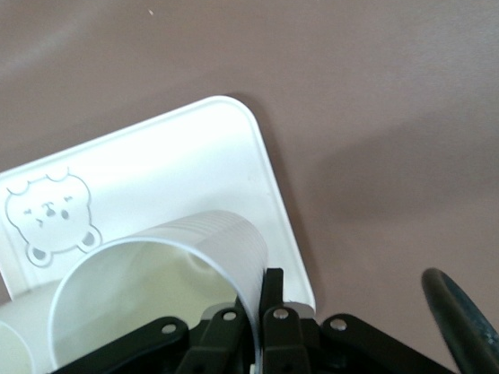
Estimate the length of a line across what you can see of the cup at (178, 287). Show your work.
True size: about 7.7 cm
Edges: (57, 293), (261, 284)
Apparent size = sqrt((261 - 57)^2 + (293 - 284)^2) = 204 px
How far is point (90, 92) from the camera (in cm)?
32.2
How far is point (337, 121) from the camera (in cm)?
28.6
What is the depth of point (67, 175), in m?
0.34
